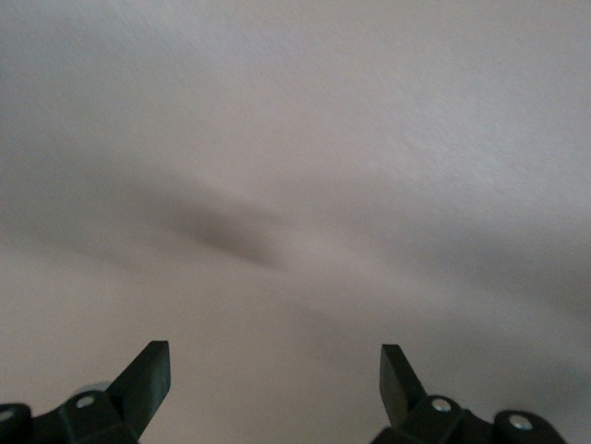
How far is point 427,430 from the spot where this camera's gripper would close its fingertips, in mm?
85

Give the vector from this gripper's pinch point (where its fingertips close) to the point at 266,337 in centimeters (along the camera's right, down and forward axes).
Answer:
(-1.3, 1.9, 9.7)

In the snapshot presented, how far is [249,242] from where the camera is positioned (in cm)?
23.7

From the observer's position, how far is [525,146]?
227mm

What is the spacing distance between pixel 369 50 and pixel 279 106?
0.198 ft

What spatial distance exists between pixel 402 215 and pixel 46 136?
0.22 meters

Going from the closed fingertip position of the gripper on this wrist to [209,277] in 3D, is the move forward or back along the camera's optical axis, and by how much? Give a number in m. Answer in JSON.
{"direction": "forward", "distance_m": 0.079}

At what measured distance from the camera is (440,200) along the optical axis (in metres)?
0.23

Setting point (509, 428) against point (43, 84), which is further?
point (43, 84)

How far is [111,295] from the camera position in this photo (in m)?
0.24

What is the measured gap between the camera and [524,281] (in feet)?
0.85

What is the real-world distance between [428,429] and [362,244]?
155 mm

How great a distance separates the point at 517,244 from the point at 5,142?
33.4 centimetres

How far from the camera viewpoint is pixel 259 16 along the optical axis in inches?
7.65

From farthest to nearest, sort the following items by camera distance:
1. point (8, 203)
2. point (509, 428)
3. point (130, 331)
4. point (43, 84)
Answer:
point (130, 331), point (8, 203), point (43, 84), point (509, 428)

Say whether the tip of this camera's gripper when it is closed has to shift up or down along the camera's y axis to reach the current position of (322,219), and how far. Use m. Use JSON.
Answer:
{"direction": "up", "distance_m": 0.066}

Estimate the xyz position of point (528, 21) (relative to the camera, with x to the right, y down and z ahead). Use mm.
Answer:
(132, -117, 203)

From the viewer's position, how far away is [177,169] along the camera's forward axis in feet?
0.72

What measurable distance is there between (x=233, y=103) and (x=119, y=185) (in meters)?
0.09

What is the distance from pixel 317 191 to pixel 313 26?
0.09 m

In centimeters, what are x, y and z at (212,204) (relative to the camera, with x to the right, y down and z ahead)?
(-5.4, -1.3, 22.7)

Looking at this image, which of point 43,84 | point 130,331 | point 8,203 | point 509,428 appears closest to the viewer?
point 509,428

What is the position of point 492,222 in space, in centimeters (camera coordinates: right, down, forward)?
(13.3, -0.2, 24.3)

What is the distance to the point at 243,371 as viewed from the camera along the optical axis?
270mm

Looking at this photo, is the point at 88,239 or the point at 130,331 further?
the point at 130,331

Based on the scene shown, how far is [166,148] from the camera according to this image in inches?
8.42

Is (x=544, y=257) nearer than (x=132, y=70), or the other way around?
(x=132, y=70)
